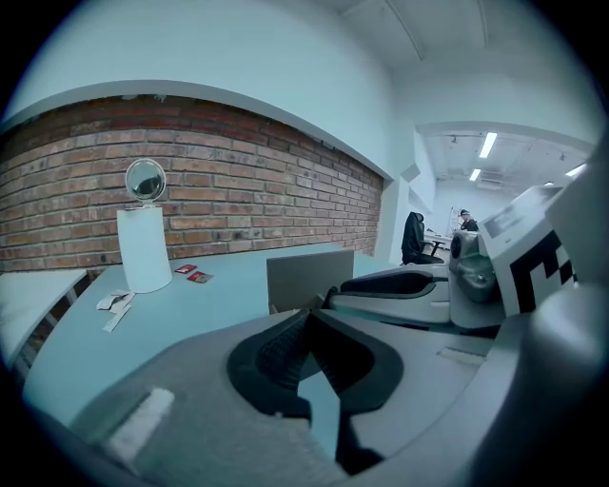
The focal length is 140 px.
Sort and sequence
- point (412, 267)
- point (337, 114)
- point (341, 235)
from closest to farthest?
point (412, 267), point (337, 114), point (341, 235)

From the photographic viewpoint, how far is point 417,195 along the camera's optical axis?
2.091m

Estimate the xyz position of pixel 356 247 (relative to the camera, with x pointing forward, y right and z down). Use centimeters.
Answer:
(129.4, 47.2, 5.1)

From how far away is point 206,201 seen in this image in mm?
497

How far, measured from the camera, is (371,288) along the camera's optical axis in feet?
0.425

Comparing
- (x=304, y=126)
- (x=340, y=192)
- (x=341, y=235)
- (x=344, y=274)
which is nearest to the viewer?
(x=344, y=274)

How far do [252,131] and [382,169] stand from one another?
1.084 m

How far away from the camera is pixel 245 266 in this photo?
0.491 m

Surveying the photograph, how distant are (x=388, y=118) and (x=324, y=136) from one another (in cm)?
108.0

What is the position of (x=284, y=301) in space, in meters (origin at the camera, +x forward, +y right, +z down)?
(0.178, -0.028, 0.078)

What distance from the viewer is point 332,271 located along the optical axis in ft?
0.719

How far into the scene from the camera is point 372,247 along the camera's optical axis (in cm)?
153.8

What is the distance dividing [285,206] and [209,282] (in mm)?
520

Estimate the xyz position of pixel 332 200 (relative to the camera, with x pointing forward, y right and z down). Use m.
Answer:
(0.956, 0.185, -0.290)

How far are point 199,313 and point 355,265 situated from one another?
0.571 m

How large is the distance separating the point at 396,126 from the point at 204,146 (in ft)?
5.913

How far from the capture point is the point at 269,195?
0.669m

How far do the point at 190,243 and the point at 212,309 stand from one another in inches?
14.84

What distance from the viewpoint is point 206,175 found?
18.57 inches

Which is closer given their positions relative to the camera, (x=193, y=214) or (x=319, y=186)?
(x=193, y=214)

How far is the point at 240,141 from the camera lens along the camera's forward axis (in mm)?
516

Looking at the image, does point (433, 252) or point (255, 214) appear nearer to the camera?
point (255, 214)

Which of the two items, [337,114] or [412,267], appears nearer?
[412,267]
